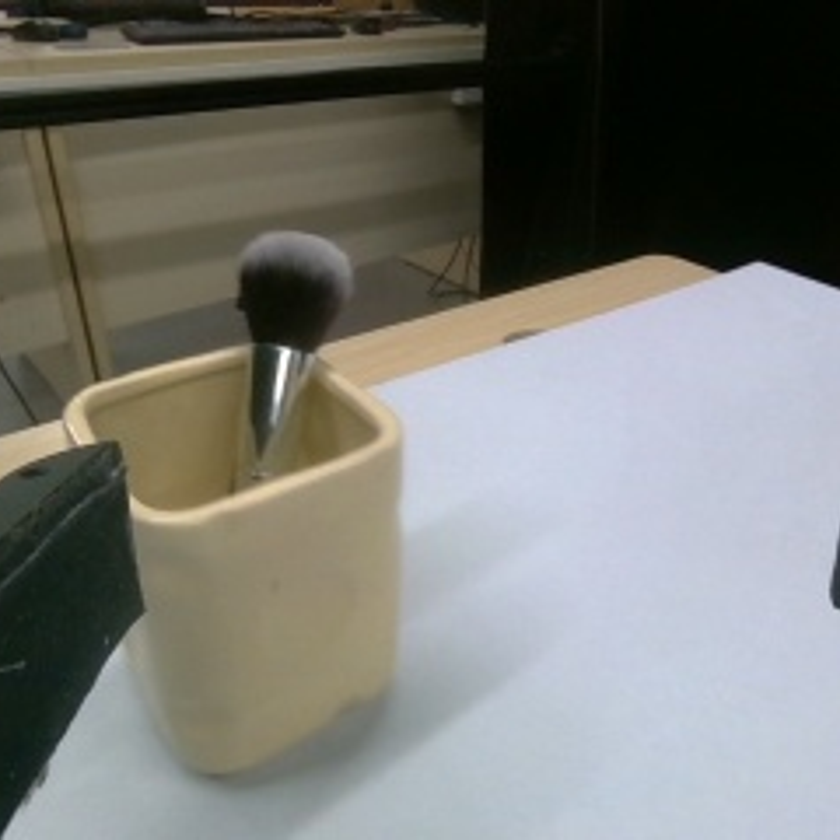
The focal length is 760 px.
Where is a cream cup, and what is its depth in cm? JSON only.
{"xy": [257, 579], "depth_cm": 20.0}
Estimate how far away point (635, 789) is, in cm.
24.2
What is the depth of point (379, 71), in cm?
115.2
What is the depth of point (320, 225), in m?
1.663
